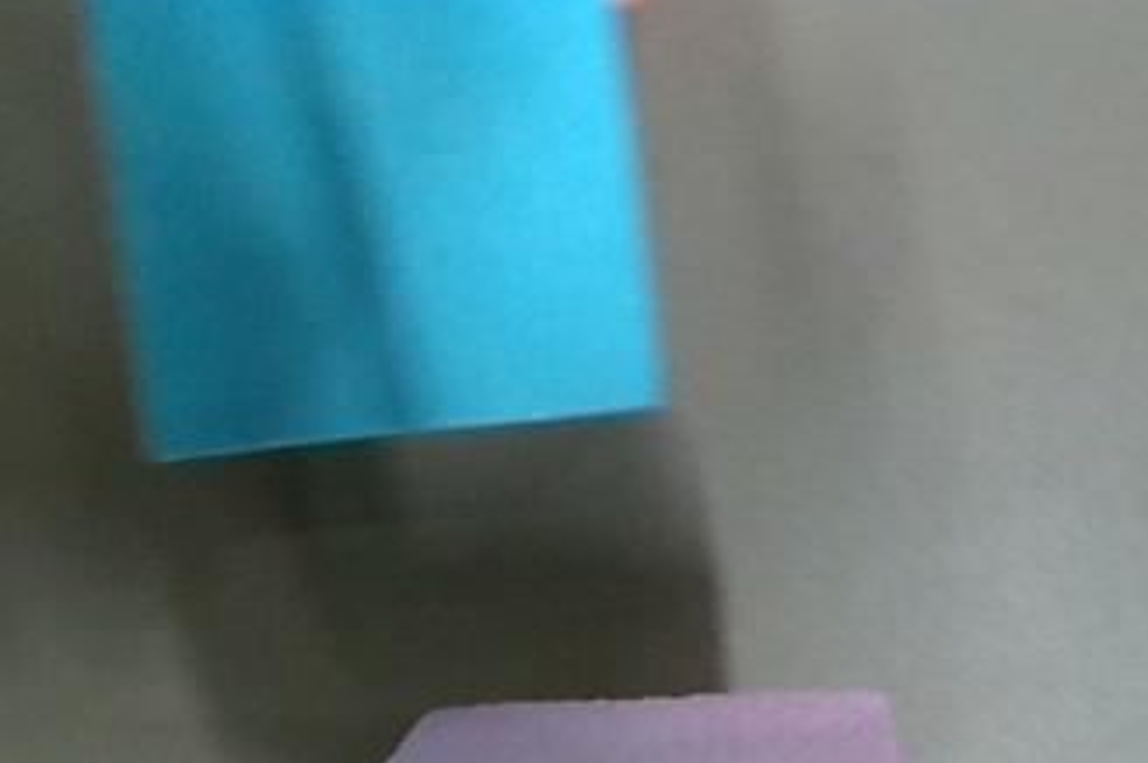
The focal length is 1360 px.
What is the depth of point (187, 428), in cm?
15.4
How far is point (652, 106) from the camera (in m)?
0.213
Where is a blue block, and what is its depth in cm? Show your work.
Location: (365, 124)
Edges: (113, 202), (631, 141)
Span in pixels = √((631 - 113)² + (202 - 141)²) = 522 px
Actual span ≈ 5.9 cm
Distance = focal length × actual span / span in pixels = 1360 × 5.9 / 522 = 15.4 cm
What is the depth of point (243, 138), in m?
0.152
